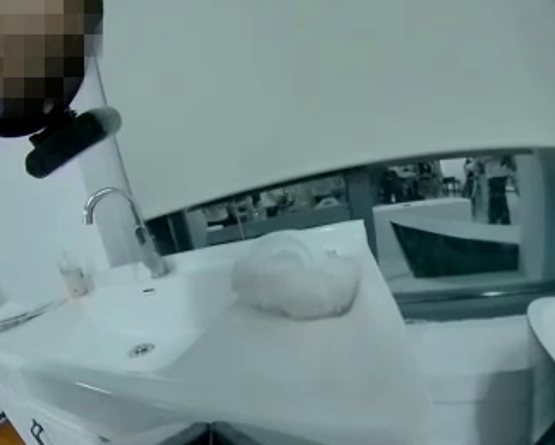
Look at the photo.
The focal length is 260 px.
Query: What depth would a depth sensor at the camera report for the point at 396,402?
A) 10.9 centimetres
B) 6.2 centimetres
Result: A)
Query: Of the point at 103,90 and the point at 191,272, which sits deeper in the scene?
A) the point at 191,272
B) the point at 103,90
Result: B)
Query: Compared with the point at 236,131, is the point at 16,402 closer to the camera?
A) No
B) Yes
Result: B)
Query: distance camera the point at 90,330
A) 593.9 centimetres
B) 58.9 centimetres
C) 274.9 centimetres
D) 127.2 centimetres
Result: B)
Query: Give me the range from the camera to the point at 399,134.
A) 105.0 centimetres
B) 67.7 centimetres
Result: B)
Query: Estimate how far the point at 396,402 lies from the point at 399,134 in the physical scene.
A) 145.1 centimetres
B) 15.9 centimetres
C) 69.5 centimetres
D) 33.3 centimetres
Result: C)
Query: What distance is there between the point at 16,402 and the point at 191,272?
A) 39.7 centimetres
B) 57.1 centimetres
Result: B)
